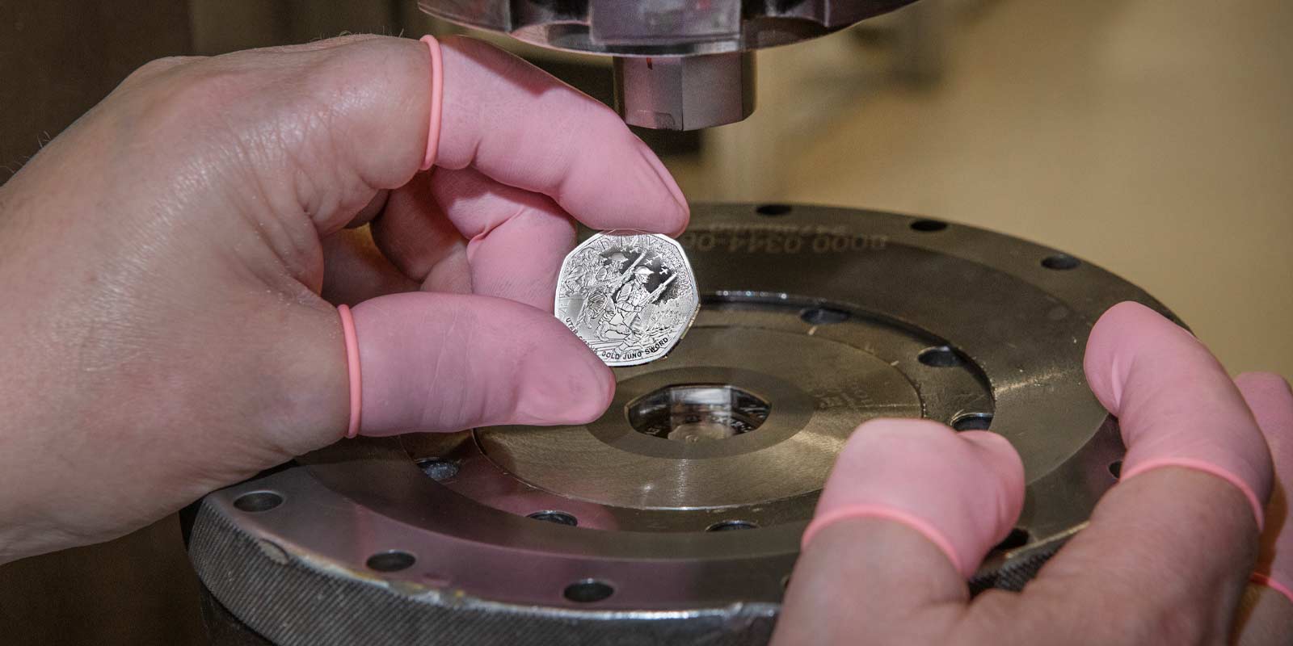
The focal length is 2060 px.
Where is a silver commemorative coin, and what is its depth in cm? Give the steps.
Location: (627, 295)
Opposite edges: (558, 281), (697, 309)
Size in pixels = sqrt((697 - 558)**2 + (309 - 281)**2) = 142 px
True size ~ 2.7 cm
Depth = focal length * true size / size in pixels = 2060 * 2.7 / 142 = 39.2 cm
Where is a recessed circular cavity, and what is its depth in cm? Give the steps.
Location: (697, 413)
Opposite edges: (627, 413), (769, 410)
Size in pixels = sqrt((769 - 627)**2 + (413 - 410)**2) = 142 px
True size ~ 2.8 cm
Depth = focal length * true size / size in pixels = 2060 * 2.8 / 142 = 40.6 cm
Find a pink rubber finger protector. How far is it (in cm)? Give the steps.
Location: (1174, 404)
Opposite edges: (1099, 320), (1265, 499)
Size in pixels = sqrt((1265 - 1099)**2 + (499 - 320)**2) = 244 px
True size ~ 3.9 cm
Depth = focal length * true size / size in pixels = 2060 * 3.9 / 244 = 32.9 cm
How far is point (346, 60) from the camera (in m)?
0.354
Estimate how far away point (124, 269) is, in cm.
34.0
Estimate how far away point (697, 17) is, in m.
0.314
